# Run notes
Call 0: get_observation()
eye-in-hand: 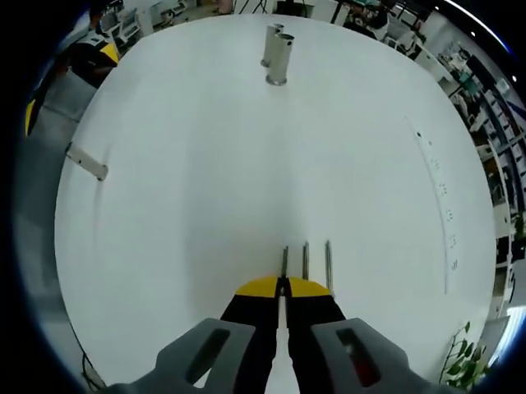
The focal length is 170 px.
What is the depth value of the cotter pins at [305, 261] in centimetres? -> 12.8 centimetres.
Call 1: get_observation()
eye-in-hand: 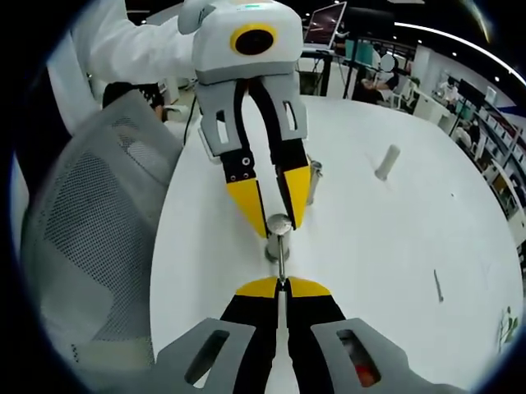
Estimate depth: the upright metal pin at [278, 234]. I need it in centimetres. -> 13.0 centimetres.
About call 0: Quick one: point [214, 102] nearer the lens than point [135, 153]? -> Nope.
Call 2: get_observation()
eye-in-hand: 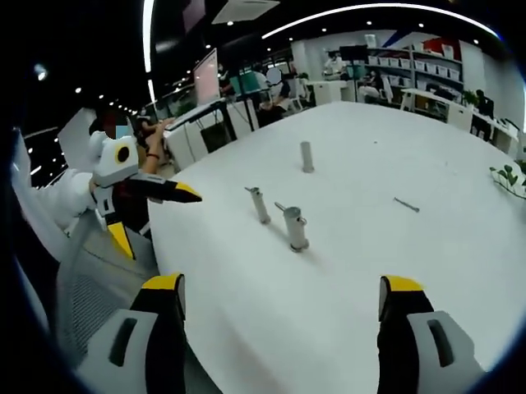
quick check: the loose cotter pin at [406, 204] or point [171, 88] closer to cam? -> The loose cotter pin at [406, 204].
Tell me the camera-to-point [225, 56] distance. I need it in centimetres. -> 143.3 centimetres.
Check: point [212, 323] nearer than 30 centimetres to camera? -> Yep.
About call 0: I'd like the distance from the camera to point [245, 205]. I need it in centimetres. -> 13.4 centimetres.
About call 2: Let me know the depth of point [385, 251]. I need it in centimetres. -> 18.8 centimetres.
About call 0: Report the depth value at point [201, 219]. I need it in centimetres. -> 12.7 centimetres.
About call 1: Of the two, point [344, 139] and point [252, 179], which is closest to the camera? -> Point [252, 179].
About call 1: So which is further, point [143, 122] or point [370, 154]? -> Point [370, 154].
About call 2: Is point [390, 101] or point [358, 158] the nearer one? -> Point [358, 158].
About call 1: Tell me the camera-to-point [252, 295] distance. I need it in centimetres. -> 8.3 centimetres.
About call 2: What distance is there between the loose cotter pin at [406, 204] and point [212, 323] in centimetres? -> 33.6 centimetres.
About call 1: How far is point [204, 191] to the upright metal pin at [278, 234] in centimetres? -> 15.4 centimetres.
